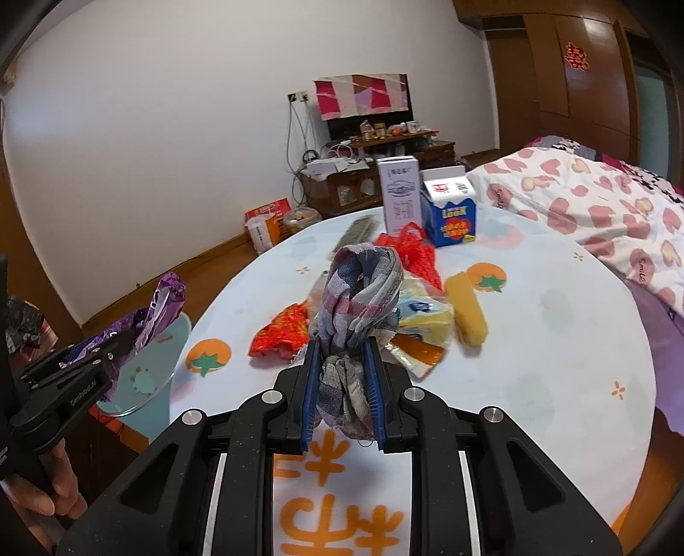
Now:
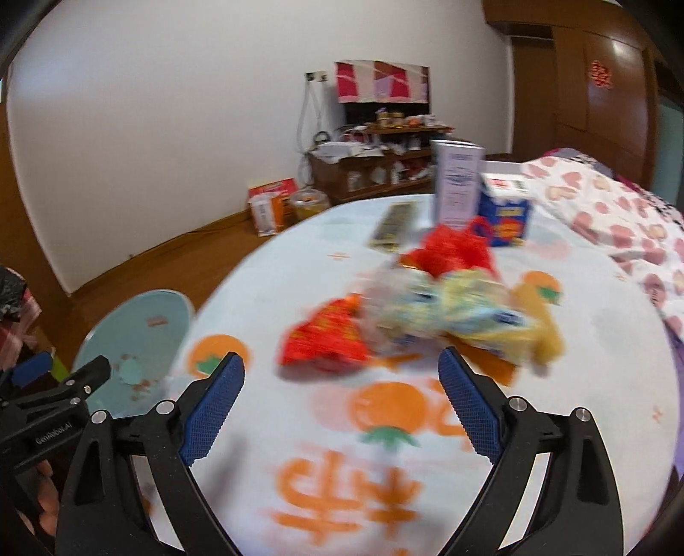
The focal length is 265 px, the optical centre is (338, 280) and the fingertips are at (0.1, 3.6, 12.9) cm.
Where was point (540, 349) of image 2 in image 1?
[465, 332]
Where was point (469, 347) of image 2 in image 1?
[397, 334]
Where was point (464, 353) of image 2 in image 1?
[391, 340]
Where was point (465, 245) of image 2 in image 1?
[402, 248]
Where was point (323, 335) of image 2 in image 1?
[278, 331]
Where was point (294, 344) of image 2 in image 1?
[259, 339]
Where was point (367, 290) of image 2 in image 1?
[311, 295]
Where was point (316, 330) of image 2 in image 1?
[274, 328]
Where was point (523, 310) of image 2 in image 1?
[443, 298]
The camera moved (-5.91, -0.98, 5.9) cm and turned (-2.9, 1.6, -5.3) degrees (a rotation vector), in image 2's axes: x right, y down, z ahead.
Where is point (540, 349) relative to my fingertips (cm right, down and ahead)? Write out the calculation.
Match in image 1: (465, 332)
Lens distortion: too large to triangulate
Depth ≈ 16.3 cm
Right of the camera ≈ 16.5 cm
Down from the camera ≈ 5.6 cm
Offset = (right, down, depth) - fingertips = (16.5, 5.6, 16.3) - (0.1, 3.6, 12.9) = (16.4, 2.0, 3.4) cm
Between the fingers? no
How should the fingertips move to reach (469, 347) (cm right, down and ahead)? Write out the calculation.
Match in image 1: (397, 334)
Lens distortion: too large to triangulate
Depth ≈ 17.6 cm
Right of the camera ≈ 9.8 cm
Down from the camera ≈ 5.0 cm
Offset = (right, down, depth) - fingertips = (9.8, 5.0, 17.6) - (0.1, 3.6, 12.9) = (9.7, 1.4, 4.7) cm
Between the fingers? no
